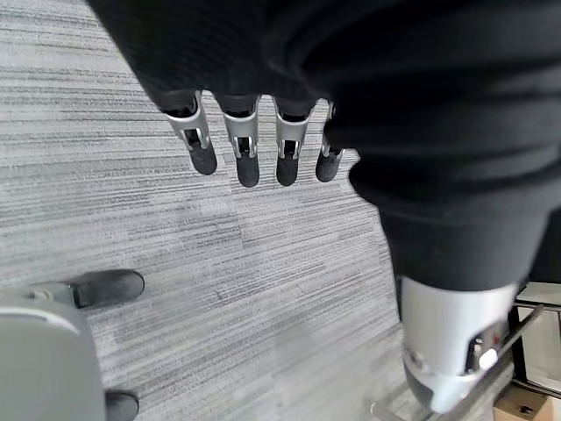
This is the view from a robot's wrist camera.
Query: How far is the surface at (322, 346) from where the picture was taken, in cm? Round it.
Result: 70 cm
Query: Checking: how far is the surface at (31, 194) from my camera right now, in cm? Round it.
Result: 43 cm
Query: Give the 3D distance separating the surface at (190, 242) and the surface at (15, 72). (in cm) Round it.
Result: 38 cm
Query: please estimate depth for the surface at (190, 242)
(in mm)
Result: 544 mm
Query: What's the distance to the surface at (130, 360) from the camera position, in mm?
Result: 494 mm
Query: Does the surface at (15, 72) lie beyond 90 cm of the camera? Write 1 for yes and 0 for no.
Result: 0
